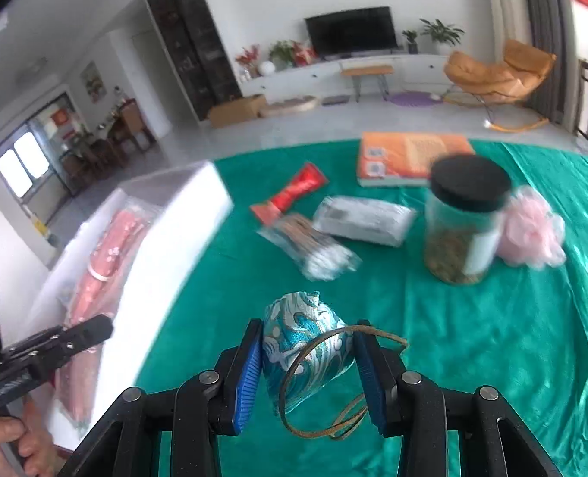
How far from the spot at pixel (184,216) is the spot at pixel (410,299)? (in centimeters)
33.7 centimeters
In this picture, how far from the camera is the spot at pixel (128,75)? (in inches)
121.1 inches
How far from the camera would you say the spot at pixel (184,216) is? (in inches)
15.4 inches
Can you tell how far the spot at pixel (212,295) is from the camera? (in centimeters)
35.5 centimeters
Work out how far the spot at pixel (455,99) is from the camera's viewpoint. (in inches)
68.4 inches
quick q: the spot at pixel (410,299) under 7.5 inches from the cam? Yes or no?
No
